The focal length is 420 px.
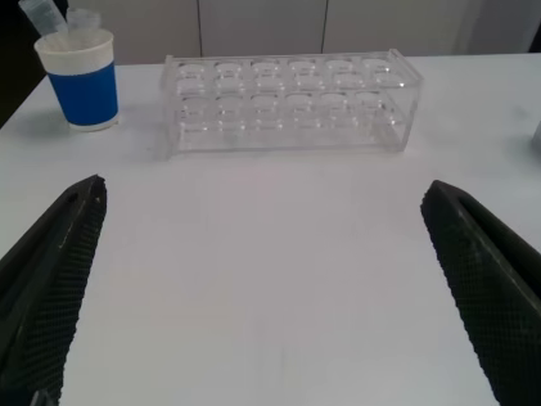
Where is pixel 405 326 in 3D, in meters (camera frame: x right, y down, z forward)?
(0.085, 0.079, 0.273)

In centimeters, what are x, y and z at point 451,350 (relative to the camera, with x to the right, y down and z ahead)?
(10.9, 8.9, 26.3)

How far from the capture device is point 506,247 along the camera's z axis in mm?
96

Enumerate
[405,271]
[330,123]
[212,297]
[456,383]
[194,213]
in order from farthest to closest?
1. [330,123]
2. [194,213]
3. [405,271]
4. [212,297]
5. [456,383]

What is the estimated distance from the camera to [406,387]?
242 millimetres

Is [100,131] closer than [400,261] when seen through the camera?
No

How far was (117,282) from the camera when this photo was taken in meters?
0.29

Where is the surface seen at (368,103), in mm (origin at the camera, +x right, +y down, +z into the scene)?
(92, -95, 409)

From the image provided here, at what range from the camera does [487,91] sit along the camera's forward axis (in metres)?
0.54

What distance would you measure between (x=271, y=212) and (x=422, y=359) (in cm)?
15.5

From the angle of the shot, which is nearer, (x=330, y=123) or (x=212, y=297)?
(x=212, y=297)

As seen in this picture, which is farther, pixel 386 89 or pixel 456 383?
pixel 386 89

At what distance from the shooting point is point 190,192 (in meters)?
0.37

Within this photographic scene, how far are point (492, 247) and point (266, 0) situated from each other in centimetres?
134.0

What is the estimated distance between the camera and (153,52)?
1.24m

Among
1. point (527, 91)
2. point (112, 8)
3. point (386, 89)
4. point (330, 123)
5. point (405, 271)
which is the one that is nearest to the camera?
point (405, 271)

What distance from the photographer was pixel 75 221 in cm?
9.4

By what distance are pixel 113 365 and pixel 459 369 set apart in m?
0.20

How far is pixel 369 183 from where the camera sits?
1.276ft

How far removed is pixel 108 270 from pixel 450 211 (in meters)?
0.25

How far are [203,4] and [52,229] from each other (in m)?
1.35

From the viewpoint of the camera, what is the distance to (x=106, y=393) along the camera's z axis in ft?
0.74

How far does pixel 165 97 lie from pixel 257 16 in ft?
3.45
